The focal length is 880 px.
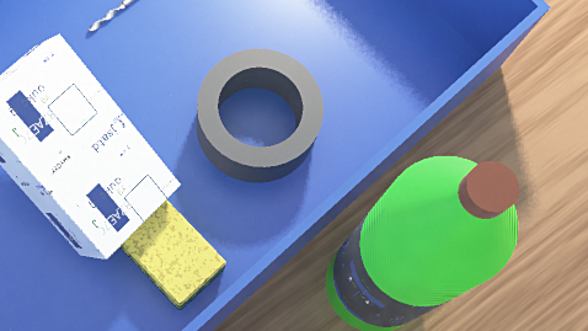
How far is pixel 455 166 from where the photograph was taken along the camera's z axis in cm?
55.3

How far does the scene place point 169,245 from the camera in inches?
29.51

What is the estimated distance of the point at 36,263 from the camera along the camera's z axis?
76.0 cm

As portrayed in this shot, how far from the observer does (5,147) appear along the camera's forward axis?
666 mm

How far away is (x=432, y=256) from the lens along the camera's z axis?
1.799ft

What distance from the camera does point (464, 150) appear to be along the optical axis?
847 millimetres

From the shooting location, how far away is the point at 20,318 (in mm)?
743

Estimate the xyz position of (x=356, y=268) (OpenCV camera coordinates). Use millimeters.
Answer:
(47, 78, 665)

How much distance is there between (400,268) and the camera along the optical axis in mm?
574

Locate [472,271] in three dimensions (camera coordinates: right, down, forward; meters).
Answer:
(0.111, 0.066, 0.554)

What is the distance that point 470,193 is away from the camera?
1.640 feet
